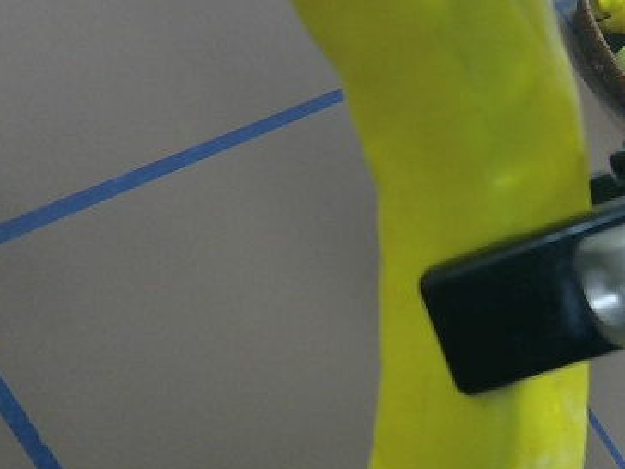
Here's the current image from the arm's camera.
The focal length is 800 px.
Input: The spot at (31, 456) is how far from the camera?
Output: Roughly 38.7 cm from the viewpoint.
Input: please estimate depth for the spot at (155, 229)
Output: Maybe 48.4 cm.
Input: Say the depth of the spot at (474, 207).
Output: It's roughly 13.7 cm from the lens.
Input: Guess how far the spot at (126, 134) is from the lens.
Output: Estimated at 50.2 cm.
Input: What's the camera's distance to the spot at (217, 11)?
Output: 59.7 cm.
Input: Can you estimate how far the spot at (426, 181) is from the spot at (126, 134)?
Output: 38.8 cm or so.
